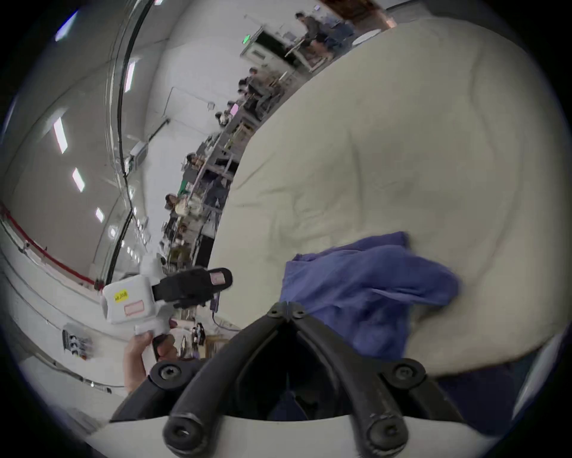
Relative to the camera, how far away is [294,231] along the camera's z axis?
0.442 meters

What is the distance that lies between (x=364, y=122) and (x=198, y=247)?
6.659ft

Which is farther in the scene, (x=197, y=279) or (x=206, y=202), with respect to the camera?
(x=206, y=202)

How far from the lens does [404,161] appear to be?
25.5 cm

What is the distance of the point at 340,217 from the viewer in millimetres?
341

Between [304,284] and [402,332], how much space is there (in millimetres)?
190

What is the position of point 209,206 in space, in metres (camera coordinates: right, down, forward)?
(-1.210, -0.366, 2.506)

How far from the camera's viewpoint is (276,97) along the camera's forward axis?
3.760 meters

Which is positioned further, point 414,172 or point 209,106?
point 209,106

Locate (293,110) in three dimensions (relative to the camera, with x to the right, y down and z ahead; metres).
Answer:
(0.042, -0.710, 0.857)

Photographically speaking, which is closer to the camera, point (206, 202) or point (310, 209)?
point (310, 209)

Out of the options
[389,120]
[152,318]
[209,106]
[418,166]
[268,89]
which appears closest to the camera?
[152,318]

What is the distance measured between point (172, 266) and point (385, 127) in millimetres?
4612

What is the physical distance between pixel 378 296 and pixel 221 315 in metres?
0.636

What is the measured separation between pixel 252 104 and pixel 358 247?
5.094 m

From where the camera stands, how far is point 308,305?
276 millimetres

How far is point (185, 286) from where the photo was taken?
0.205 metres

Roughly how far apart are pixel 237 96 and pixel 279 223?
775.6cm

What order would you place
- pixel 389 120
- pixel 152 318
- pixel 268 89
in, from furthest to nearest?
pixel 268 89, pixel 389 120, pixel 152 318

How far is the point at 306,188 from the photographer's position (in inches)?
18.34

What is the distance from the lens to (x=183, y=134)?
7170 millimetres

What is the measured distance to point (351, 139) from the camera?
38.9 centimetres

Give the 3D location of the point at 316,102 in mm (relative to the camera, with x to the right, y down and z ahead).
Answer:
(145, -609, 659)
